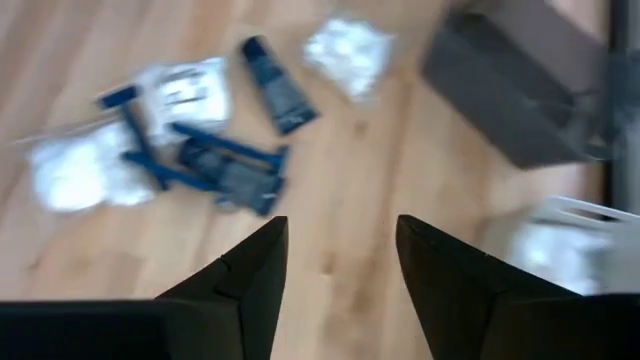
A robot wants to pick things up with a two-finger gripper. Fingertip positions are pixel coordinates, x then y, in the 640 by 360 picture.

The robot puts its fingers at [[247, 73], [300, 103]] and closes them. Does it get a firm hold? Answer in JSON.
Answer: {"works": false, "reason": "too_narrow"}

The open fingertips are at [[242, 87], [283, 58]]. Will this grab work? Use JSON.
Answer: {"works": true}

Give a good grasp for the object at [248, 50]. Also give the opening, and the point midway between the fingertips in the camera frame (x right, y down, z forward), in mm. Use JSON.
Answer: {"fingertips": [[250, 99], [295, 72]], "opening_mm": 57, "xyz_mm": [-47, -98, 343]}

